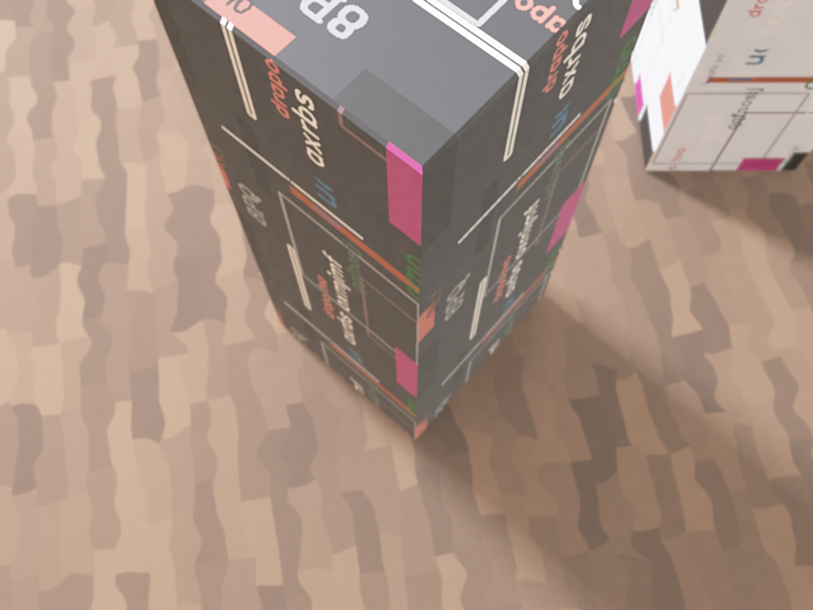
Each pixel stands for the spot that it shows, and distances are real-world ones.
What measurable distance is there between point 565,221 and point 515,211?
0.218 feet

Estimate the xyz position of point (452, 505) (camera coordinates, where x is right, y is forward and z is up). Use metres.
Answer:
(0.016, 0.306, -0.071)

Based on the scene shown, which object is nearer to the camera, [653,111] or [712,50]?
[712,50]

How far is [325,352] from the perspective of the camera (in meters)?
0.310

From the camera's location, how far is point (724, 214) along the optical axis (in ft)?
1.142

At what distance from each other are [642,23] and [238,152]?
0.314ft

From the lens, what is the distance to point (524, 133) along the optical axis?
0.172 m

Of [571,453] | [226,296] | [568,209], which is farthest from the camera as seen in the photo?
[226,296]

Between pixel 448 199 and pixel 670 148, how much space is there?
0.208m

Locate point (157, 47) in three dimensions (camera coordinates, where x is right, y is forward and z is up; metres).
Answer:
(-0.109, 0.380, 0.113)

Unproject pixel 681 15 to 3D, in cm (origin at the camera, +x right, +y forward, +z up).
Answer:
(9.8, 30.7, 10.3)

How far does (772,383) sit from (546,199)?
0.148 metres

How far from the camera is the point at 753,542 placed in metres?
0.300

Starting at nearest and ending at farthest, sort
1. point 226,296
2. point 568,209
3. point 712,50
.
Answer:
point 568,209 → point 712,50 → point 226,296

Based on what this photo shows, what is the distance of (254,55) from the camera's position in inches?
6.01

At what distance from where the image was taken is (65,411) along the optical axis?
1.046 feet

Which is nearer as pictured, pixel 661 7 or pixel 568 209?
pixel 568 209

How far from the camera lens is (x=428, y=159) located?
0.141m

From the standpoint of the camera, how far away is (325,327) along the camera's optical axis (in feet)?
0.915

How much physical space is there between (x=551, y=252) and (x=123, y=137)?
0.191 m

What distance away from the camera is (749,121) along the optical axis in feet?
1.058

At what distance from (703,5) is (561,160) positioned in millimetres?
113

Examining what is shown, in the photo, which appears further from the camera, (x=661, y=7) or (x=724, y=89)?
(x=661, y=7)
